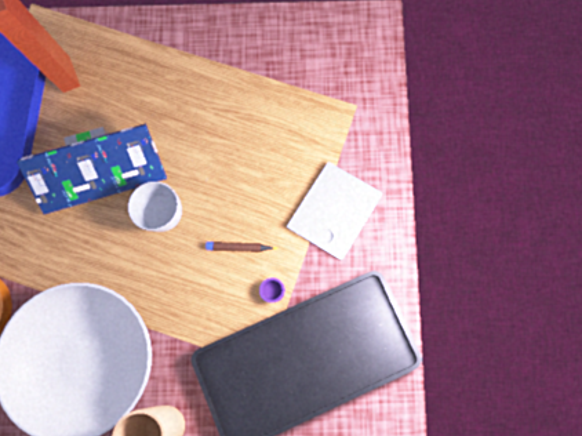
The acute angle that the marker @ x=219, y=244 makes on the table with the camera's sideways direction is 3 deg.
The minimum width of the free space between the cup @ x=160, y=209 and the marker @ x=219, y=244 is 5 centimetres.
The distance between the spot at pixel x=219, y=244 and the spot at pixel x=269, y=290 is 9 centimetres.
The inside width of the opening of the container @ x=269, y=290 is 3 centimetres.
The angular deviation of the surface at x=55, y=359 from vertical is 85 deg.
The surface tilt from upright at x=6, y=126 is 90 deg.
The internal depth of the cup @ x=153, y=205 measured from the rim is 4 centimetres.
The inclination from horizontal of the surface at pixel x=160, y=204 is 0 deg.
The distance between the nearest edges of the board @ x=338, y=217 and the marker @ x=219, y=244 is 3 centimetres.
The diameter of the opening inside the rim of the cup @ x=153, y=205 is 6 centimetres.
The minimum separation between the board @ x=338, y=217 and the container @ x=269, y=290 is 7 centimetres.
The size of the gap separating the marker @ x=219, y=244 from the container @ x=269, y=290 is 4 centimetres.
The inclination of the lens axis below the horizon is 77 deg.
